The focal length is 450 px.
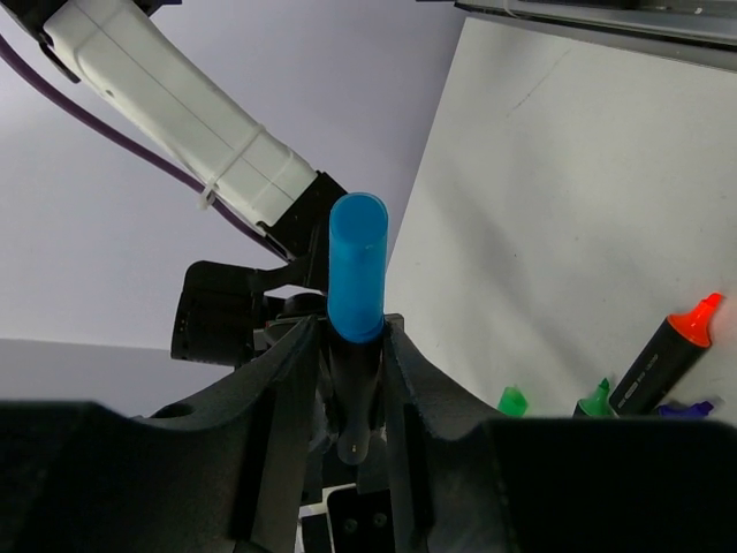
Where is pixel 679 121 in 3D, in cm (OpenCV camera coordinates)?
(20.4, -10.3, 29.0)

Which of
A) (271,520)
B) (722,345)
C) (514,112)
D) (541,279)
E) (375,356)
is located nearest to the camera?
(271,520)

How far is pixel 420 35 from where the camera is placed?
0.68 m

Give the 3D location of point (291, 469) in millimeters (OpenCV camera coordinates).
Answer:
(-17, 42, 100)

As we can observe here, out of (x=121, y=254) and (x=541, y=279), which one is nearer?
(x=541, y=279)

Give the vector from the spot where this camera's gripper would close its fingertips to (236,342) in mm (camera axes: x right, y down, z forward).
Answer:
(-79, 24, 144)

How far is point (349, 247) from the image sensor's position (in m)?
0.11

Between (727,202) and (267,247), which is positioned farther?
(267,247)

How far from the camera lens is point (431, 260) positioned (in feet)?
2.10

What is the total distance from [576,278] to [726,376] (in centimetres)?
13.4

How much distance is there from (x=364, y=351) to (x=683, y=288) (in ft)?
0.79

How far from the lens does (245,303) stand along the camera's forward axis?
0.30m

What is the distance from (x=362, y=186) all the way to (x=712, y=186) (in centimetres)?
58.0

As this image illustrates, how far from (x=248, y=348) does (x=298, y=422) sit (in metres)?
0.20

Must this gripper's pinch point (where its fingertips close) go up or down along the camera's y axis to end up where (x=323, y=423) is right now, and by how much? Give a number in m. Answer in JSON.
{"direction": "down", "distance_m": 0.033}

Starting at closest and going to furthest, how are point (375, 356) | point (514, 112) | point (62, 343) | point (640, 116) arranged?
point (375, 356) → point (640, 116) → point (514, 112) → point (62, 343)

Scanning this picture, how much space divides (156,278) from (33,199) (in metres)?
0.22

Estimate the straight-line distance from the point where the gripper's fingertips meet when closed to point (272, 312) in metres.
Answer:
0.19

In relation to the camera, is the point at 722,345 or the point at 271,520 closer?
the point at 271,520

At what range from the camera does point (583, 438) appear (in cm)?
3.4

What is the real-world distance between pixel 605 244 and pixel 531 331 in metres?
0.11

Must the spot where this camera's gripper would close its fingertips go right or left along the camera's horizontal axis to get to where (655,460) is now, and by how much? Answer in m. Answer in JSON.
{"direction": "right", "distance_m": 0.027}

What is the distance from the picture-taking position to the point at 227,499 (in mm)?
58

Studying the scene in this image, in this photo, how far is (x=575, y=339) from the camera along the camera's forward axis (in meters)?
0.36

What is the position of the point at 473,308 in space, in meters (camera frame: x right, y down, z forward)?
(0.121, 0.033, 0.512)

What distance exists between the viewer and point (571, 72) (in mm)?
400

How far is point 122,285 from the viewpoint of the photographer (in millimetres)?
823
